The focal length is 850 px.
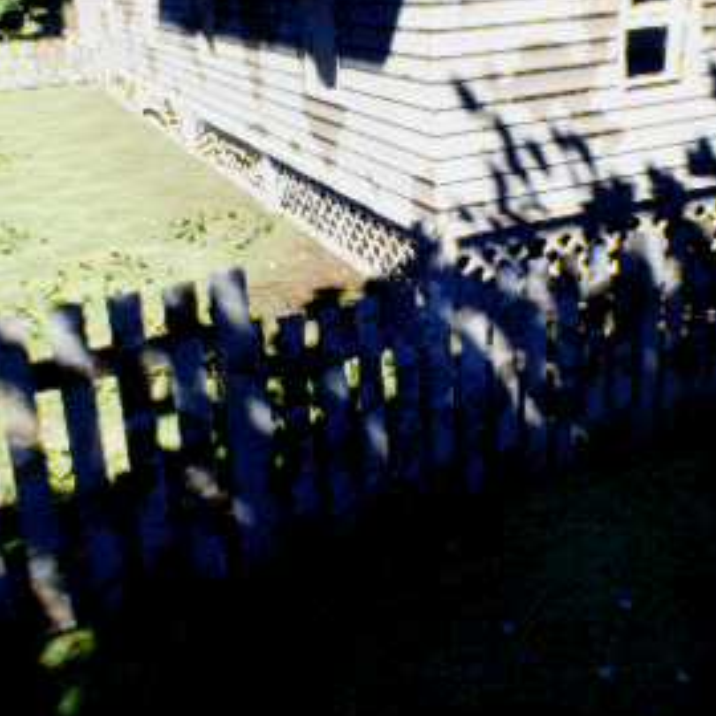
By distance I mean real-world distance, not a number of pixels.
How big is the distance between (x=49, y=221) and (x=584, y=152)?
832 cm

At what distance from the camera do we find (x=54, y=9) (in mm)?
39715

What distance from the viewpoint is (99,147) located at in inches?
703

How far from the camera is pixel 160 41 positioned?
1684 cm

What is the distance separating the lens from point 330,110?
951cm

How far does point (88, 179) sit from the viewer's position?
1518 cm

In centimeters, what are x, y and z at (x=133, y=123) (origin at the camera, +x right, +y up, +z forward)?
(-564, 589, 2042)

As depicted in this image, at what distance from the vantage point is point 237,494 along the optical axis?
517 cm

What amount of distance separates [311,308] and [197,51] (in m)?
7.49

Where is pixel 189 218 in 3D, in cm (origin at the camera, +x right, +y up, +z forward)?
(-254, 211, 1249)

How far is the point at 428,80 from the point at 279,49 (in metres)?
3.94

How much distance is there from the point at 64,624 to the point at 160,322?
4455mm

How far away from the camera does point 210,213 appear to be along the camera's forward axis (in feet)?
41.6

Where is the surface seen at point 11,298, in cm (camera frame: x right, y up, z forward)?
(-407, 73, 988)

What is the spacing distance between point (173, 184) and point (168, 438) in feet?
28.1

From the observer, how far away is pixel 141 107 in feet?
67.5

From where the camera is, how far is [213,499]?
5114 mm

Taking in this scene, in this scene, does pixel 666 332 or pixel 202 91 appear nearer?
pixel 666 332

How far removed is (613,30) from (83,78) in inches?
1047
